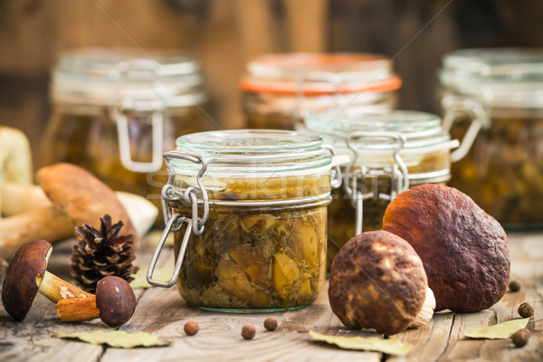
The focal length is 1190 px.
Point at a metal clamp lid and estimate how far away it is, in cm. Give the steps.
Position in the image: (177, 218)
Endpoints: (165, 287), (194, 155)
Size in pixels = sqrt((194 - 165)^2 + (287 - 155)^2) = 135 px
Physical size ≈ 7.2 cm
Depth = focal length * physical size / size in pixels = 1190 * 7.2 / 135 = 63.5 cm
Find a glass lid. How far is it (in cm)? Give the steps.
Position in the image: (253, 153)
Endpoints: (176, 149), (329, 153)
Size in pixels = sqrt((329 - 176)^2 + (153 - 149)^2) = 153 px
Physical size ≈ 8.1 cm
Depth = focal length * physical size / size in pixels = 1190 * 8.1 / 153 = 63.0 cm
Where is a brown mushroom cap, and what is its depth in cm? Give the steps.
Position in the image: (452, 245)
Endpoints: (408, 190), (497, 300)
Size in pixels = sqrt((497 - 408)^2 + (300 - 190)^2) = 141 px
Physical size ≈ 7.5 cm
Depth = focal length * physical size / size in pixels = 1190 * 7.5 / 141 = 63.3 cm
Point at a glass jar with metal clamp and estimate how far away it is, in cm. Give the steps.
Position in the image: (249, 218)
Endpoints: (229, 310), (267, 131)
Size in pixels = sqrt((267 - 229)^2 + (310 - 131)^2) = 183 px
Physical size ≈ 9.6 cm
Depth = focal length * physical size / size in pixels = 1190 * 9.6 / 183 = 62.4 cm
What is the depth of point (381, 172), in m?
0.682
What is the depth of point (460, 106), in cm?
84.1
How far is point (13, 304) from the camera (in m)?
0.615
